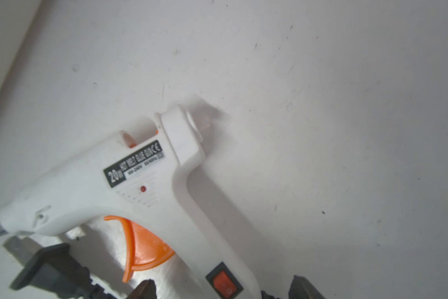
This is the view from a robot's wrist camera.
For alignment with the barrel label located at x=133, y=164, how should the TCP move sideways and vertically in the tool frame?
Approximately 37 mm to the left and 52 mm up.

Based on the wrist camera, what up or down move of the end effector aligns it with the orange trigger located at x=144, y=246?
It's 4 mm up.

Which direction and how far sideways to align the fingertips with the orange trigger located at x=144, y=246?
Maybe 38 mm to the left.

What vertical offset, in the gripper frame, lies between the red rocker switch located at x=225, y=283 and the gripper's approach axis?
Target offset 4 mm up.

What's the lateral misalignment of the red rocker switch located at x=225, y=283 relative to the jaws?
Approximately 6 mm to the right.

